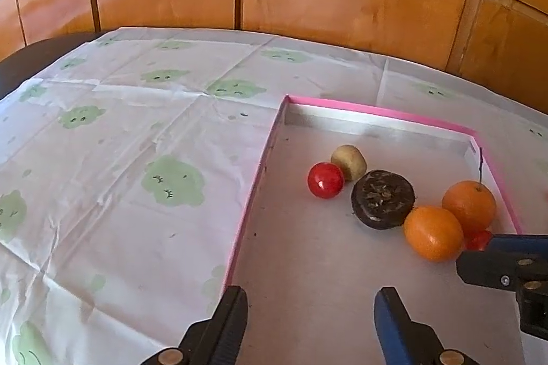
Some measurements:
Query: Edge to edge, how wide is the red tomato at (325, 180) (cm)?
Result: Probably around 2.6 cm.
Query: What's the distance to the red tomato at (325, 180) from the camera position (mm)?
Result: About 223 mm.
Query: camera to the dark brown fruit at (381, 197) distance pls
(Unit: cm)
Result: The dark brown fruit at (381, 197) sits about 21.2 cm away.
